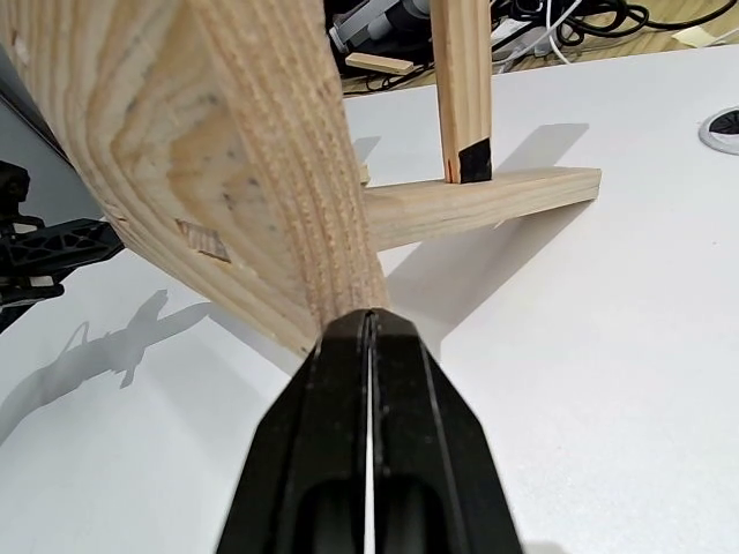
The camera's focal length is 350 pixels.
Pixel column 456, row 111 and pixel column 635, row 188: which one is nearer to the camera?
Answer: Pixel column 456, row 111
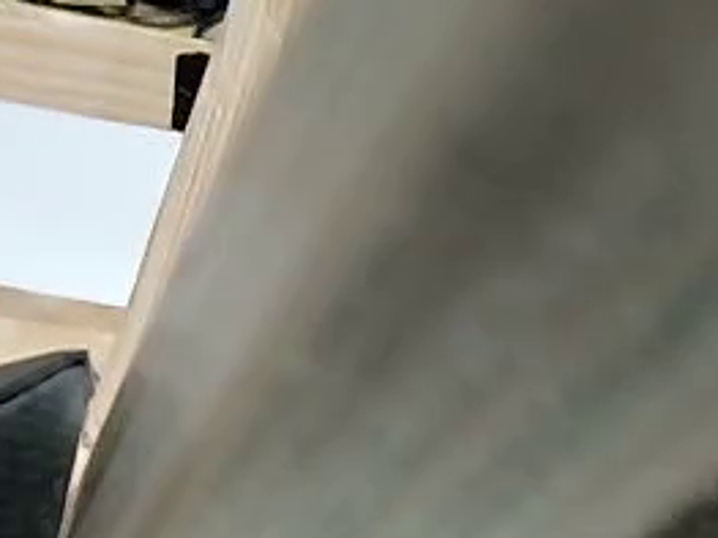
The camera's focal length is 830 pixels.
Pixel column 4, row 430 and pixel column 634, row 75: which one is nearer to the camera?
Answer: Pixel column 634, row 75
